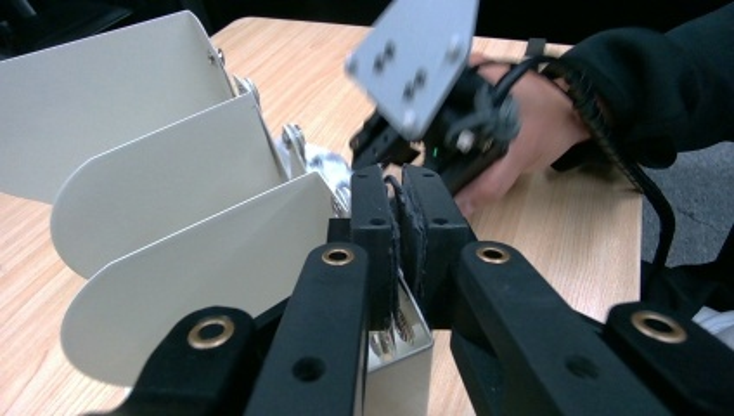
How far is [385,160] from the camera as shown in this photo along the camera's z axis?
0.760ft

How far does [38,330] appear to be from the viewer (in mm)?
271

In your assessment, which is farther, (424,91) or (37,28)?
(37,28)

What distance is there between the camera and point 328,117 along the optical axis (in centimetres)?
41.4

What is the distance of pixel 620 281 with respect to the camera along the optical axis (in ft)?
0.818

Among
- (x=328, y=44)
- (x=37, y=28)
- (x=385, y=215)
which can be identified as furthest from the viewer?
(x=37, y=28)

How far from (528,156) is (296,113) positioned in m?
0.280

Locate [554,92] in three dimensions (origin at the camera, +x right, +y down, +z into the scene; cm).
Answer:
(11.4, -6.9, 22.4)

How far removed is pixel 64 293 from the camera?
0.955 feet

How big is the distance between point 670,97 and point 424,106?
17.7 centimetres

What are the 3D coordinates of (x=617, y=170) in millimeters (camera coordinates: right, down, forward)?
(214, -31, 316)

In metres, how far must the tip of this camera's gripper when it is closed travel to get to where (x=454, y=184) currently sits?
0.104

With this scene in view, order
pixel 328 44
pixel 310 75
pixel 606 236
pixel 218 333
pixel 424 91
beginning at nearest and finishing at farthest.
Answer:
1. pixel 218 333
2. pixel 424 91
3. pixel 606 236
4. pixel 310 75
5. pixel 328 44

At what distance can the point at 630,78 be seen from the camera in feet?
0.746

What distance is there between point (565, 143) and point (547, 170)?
0.300ft

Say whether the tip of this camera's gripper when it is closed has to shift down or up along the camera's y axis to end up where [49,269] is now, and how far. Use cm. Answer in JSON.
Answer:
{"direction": "down", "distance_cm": 4.5}

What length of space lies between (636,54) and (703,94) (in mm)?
54

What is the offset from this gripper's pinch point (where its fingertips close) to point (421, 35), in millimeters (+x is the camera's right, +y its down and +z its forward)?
(12, -76, 38)

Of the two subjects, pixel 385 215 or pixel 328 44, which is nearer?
pixel 385 215

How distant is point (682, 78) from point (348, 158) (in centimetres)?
25.1

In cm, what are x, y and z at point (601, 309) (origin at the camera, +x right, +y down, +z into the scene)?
(15.1, 6.5, 23.8)

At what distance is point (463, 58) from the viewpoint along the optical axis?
0.144m

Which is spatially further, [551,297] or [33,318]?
[33,318]

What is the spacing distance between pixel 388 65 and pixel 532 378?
0.136 m

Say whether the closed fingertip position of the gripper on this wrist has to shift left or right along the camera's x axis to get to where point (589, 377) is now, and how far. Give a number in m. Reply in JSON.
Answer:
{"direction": "right", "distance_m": 0.020}

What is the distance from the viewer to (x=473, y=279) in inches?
2.77

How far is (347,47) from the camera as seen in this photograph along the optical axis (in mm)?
523
